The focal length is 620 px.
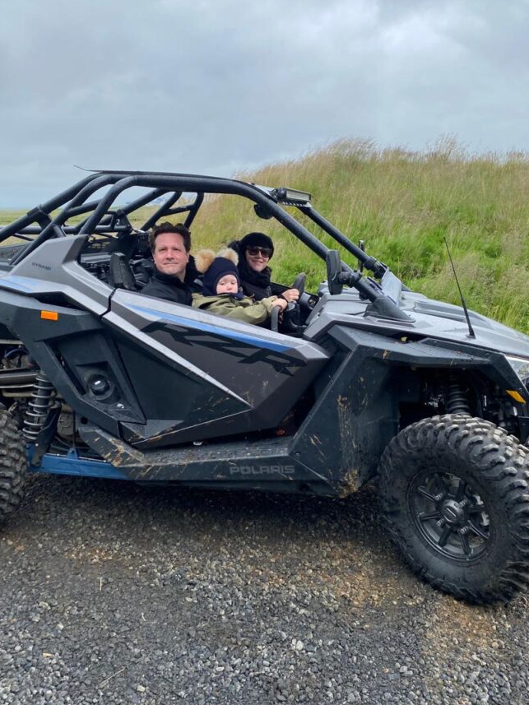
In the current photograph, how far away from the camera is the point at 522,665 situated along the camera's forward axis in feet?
7.45

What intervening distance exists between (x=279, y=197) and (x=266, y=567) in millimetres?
1778

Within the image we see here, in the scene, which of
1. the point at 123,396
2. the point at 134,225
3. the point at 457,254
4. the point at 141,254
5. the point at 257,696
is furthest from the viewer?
the point at 457,254

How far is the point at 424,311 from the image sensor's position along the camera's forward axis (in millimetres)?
3272

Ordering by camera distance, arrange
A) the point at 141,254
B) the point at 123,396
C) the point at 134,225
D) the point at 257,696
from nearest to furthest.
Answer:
1. the point at 257,696
2. the point at 123,396
3. the point at 141,254
4. the point at 134,225

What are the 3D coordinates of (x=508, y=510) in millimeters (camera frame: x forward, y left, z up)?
(2459, -964, -625)

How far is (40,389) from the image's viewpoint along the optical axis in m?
3.28

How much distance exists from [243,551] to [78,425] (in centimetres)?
106

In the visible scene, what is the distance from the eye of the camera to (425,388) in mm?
3033

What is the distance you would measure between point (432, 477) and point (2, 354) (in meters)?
2.50

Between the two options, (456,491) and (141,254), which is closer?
(456,491)

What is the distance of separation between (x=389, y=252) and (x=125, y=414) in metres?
6.59

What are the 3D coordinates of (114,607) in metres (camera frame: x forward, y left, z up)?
(2.61, 0.63, -1.07)

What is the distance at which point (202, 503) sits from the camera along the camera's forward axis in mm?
3484

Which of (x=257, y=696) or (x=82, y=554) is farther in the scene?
(x=82, y=554)

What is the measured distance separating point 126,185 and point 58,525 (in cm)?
179

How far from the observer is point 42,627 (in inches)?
98.5

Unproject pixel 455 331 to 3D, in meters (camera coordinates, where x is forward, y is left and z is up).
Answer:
(2.86, -0.88, 0.10)

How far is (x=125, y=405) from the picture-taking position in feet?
10.4

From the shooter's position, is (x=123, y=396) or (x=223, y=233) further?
(x=223, y=233)

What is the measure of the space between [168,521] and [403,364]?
1496 millimetres

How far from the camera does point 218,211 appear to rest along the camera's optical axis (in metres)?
10.8

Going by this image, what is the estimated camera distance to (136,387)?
123 inches
